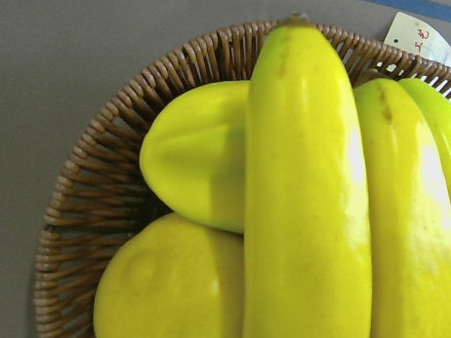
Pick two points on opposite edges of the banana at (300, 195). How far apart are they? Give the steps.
Real size ≈ 3.9 cm
Edges: (246, 194), (366, 197)
Apparent size = √((366 − 246)² + (197 − 194)²) = 120 px
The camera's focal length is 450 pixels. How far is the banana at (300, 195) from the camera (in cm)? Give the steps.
Depth = focal length × real size ÷ apparent size = 450 × 3.9 ÷ 120 = 14.6 cm
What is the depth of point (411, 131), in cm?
15.8
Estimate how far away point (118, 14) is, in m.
0.229
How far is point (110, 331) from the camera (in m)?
0.174
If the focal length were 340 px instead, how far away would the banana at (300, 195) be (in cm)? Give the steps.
Depth = focal length × real size ÷ apparent size = 340 × 3.9 ÷ 120 = 11.1 cm
